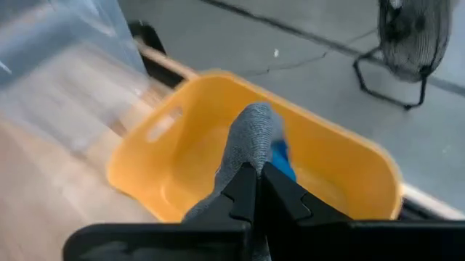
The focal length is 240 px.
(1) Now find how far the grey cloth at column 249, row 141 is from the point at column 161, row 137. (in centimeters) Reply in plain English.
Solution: Close to 14.2 centimeters.
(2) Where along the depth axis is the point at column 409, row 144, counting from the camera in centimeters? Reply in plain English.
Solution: Close to 110.6 centimeters.
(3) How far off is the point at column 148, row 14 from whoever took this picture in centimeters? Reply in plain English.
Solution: Around 191.9 centimeters.
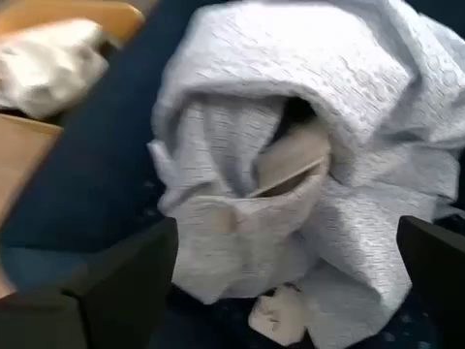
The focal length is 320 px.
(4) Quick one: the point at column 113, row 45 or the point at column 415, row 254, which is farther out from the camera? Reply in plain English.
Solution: Looks like the point at column 113, row 45.
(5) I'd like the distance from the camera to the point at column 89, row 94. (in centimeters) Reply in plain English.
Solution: Around 24.2 centimeters.
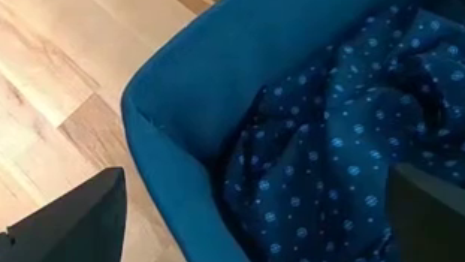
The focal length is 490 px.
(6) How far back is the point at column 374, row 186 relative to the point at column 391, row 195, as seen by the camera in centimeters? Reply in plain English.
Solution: 11.6 centimeters, approximately.
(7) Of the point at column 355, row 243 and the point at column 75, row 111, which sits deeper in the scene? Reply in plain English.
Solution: The point at column 75, row 111, by depth.
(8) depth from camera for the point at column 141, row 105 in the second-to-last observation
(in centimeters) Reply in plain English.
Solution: Around 26.9 centimeters.
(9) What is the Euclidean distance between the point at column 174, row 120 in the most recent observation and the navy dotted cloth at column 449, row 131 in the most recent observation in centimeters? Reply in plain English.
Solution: 13.1 centimeters
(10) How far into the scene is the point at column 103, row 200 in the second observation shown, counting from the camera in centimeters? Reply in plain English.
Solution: 26.1 centimeters.
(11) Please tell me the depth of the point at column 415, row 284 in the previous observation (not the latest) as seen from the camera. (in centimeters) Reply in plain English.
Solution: The point at column 415, row 284 in the previous observation (not the latest) sits about 9.1 centimeters away.
